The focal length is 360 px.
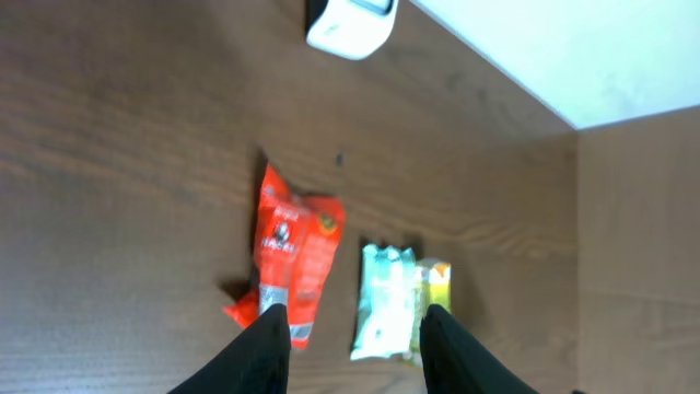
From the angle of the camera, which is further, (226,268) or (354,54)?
(354,54)

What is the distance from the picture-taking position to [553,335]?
762 millimetres

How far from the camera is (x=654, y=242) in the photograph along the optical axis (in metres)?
0.76

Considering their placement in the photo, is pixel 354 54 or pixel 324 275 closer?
pixel 324 275

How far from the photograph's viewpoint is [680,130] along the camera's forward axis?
2.521 ft

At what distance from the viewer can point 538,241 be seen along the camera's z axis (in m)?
0.74

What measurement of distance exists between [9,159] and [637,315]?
3.374 feet

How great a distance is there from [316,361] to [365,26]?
1.194 feet

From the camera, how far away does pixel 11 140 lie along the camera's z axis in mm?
242

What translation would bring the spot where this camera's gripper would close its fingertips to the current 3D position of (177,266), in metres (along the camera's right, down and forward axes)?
(-0.149, 0.025, 0.207)

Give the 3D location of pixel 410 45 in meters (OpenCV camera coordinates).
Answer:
(0.085, -0.222, 0.518)

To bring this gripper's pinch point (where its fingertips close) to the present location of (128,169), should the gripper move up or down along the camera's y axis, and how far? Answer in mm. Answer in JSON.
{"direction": "up", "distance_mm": 57}

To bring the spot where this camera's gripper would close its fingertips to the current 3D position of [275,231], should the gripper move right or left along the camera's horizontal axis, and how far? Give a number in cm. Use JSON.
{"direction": "left", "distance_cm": 6.6}

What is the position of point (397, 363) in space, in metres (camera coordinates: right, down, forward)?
(0.058, 0.216, 0.459)

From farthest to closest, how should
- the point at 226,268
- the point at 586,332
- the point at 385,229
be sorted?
the point at 586,332 → the point at 385,229 → the point at 226,268

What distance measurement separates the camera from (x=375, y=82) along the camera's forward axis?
469 mm

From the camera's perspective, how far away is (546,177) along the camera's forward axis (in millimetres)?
788

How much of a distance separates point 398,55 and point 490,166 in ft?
0.89

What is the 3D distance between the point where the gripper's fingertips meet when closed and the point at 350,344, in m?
0.35

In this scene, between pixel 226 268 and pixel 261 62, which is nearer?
pixel 226 268

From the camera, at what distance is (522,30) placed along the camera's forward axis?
0.57 metres

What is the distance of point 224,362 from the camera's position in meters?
0.06

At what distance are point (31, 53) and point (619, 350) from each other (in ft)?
3.46

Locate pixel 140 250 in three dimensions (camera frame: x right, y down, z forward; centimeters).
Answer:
(-17.2, 4.3, 28.6)

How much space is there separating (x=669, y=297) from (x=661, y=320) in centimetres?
5.1

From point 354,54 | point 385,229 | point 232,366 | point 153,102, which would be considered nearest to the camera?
point 232,366

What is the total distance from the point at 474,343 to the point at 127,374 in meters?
0.30
